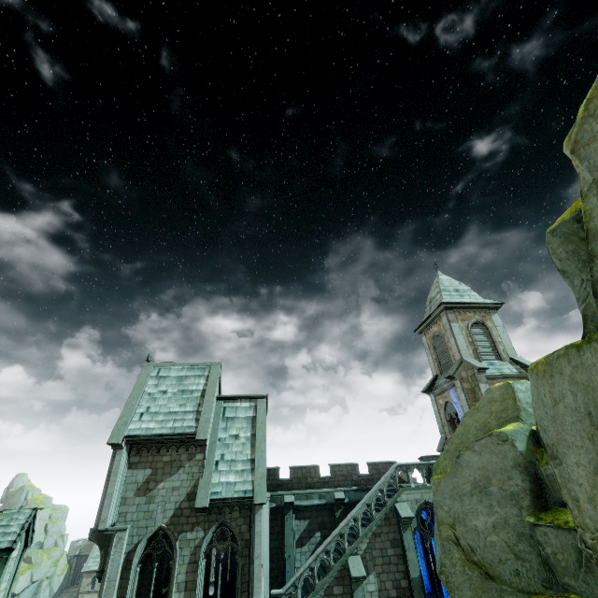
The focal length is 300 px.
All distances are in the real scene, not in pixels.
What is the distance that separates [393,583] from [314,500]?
18.8 ft

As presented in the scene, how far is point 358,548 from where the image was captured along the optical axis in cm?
1647

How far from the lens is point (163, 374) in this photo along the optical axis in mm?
21328

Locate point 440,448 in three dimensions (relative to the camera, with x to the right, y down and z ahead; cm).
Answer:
(1137, 1205, 2402)

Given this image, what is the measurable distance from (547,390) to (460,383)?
841 inches

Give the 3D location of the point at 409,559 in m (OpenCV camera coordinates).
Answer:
(5.97, 14.02, 16.11)

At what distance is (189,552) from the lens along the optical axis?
15.2 metres

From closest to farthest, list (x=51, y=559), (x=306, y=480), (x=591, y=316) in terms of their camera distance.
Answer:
(x=591, y=316), (x=306, y=480), (x=51, y=559)

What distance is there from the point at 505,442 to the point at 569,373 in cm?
614

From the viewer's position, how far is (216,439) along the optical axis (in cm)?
1884

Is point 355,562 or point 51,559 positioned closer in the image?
point 355,562

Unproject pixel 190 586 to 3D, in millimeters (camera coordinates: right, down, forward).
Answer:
(-5310, 14016, 14586)

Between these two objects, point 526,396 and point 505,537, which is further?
point 526,396

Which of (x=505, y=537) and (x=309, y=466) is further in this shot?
(x=309, y=466)

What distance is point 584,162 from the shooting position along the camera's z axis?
118 inches

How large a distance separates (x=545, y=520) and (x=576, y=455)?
489 centimetres

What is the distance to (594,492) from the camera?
3164 millimetres

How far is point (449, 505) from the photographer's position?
28.7 feet

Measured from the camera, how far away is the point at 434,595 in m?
19.8

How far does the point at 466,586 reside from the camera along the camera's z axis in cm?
745

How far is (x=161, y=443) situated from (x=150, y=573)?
969 cm

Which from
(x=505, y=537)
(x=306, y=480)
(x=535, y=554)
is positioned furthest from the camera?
(x=306, y=480)

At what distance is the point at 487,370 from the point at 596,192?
2363 centimetres
